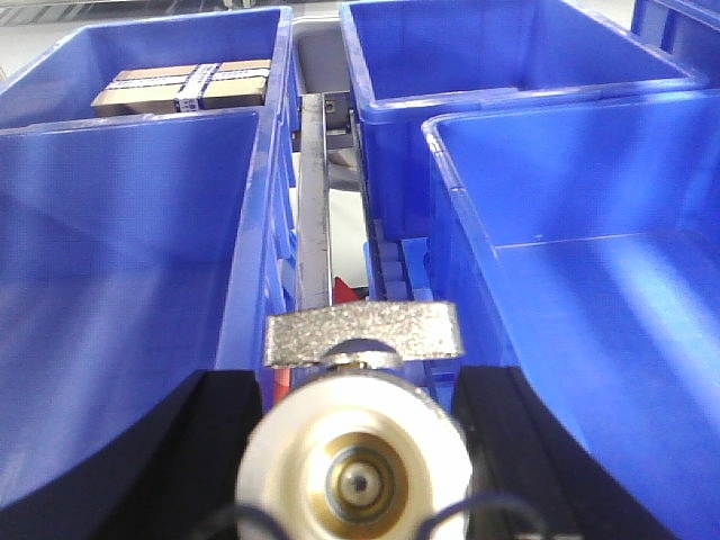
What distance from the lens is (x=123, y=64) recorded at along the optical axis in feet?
2.933

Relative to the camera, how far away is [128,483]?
2.92 inches

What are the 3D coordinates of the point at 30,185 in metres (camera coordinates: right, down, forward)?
(-0.297, -0.056, 0.528)

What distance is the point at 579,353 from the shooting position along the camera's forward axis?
48.5cm

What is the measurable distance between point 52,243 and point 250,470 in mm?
557

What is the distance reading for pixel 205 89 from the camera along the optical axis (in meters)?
0.805

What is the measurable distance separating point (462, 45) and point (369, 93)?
18.35 inches

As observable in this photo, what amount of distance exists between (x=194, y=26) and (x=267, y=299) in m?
0.688

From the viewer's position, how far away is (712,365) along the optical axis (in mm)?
464

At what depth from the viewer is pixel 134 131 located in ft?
1.651

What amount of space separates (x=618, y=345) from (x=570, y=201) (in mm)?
155

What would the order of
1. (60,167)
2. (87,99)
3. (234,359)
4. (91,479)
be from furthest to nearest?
1. (87,99)
2. (60,167)
3. (234,359)
4. (91,479)

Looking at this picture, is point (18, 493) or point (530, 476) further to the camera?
point (18, 493)

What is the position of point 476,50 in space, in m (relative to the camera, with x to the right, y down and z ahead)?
(0.220, -0.330, 0.946)

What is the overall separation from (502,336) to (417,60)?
28.99 inches

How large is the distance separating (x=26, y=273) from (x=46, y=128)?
171 millimetres

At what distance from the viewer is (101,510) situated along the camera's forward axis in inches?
2.67

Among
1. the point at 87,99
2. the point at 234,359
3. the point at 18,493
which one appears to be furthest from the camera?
the point at 87,99

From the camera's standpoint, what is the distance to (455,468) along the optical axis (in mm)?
89

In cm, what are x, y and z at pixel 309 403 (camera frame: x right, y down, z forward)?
(-0.6, 2.7, 9.6)

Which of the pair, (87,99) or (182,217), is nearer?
(182,217)

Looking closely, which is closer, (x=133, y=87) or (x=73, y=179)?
(x=73, y=179)

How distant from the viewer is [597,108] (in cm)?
51.3
